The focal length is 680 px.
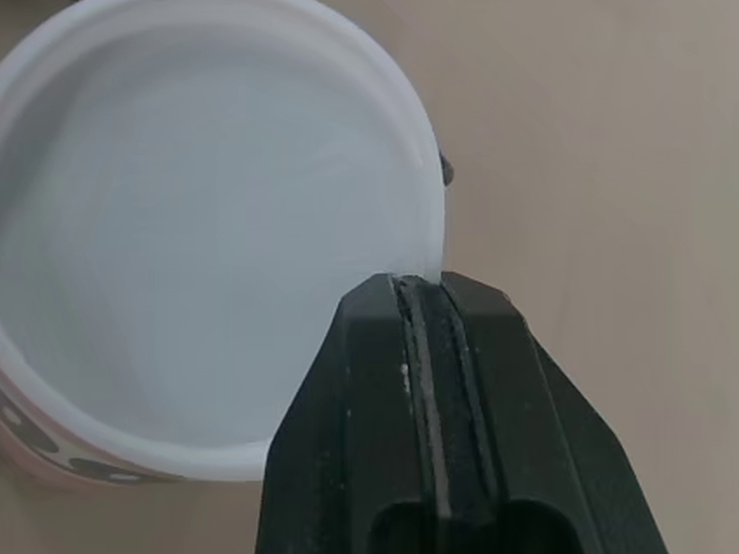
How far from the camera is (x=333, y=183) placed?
0.110 m

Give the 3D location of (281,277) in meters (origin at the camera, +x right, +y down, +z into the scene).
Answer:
(-0.014, 0.000, 0.110)

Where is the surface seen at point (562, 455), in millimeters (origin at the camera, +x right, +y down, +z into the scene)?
(17, 16, 63)

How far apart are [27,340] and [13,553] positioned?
162 mm

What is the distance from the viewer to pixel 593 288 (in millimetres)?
380

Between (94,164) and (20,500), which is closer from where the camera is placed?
(94,164)

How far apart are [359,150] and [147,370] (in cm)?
4.7

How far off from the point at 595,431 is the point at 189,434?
61 mm

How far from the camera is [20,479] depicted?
22.4 centimetres

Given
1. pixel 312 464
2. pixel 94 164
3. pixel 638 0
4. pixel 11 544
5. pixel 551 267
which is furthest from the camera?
pixel 638 0

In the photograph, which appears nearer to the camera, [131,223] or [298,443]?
[298,443]

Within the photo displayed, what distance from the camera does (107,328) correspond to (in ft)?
0.331

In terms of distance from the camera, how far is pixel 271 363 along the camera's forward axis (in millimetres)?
110

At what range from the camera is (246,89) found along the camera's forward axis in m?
0.108

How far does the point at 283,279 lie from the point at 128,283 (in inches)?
0.93

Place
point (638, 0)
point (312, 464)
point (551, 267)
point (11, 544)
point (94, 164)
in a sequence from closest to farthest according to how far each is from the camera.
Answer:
point (312, 464) → point (94, 164) → point (11, 544) → point (551, 267) → point (638, 0)

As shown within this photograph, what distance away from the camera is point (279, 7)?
0.101m

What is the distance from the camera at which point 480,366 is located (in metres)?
0.070

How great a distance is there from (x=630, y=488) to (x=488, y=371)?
1.6cm

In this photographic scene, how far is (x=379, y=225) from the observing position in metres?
0.109

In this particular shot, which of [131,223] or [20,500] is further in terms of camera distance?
[20,500]

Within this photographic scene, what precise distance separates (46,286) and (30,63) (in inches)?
1.22

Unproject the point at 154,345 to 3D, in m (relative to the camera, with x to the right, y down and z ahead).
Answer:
(-0.033, 0.010, 0.104)
